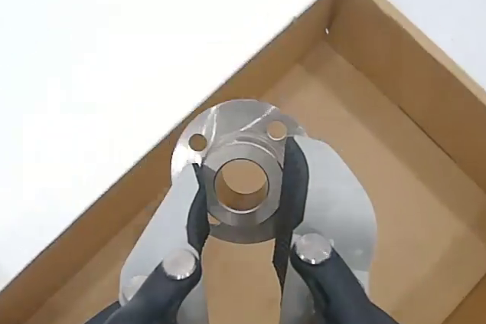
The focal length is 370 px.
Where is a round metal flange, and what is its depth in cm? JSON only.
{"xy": [235, 129], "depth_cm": 12.9}
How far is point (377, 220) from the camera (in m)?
0.247
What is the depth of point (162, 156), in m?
0.207
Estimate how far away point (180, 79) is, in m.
0.265
